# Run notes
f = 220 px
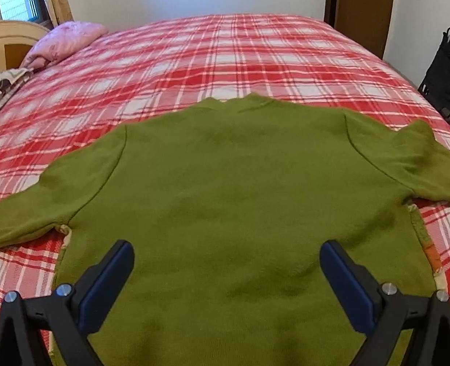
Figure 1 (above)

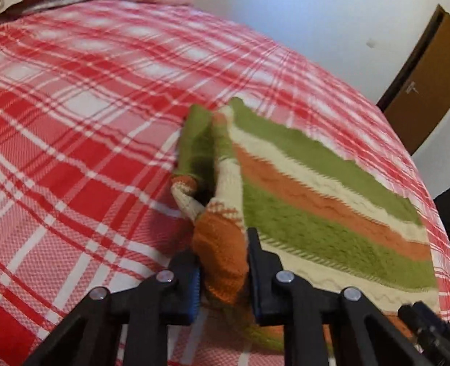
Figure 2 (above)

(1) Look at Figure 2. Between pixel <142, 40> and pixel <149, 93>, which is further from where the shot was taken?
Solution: pixel <142, 40>
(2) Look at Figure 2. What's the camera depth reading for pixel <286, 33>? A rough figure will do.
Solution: roughly 1719 mm
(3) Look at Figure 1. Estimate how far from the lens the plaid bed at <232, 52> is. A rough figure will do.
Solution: roughly 505 mm
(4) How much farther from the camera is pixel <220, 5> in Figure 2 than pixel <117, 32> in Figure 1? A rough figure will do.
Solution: 582 mm
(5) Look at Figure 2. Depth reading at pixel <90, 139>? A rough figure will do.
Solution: roughly 180 mm
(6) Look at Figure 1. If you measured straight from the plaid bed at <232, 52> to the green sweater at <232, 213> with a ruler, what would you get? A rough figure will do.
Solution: roughly 466 mm
